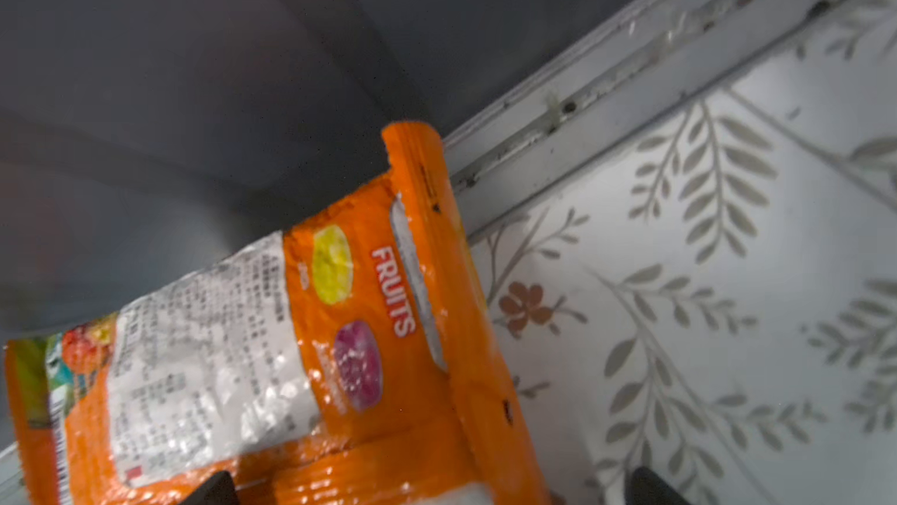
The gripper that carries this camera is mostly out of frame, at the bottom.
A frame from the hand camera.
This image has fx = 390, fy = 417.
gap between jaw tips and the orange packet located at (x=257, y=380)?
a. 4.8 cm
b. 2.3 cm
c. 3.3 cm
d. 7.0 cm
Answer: a
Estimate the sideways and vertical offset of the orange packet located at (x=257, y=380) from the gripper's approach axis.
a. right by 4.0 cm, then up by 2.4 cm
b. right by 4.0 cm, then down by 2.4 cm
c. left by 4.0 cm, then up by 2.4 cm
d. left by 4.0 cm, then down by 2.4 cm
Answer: c
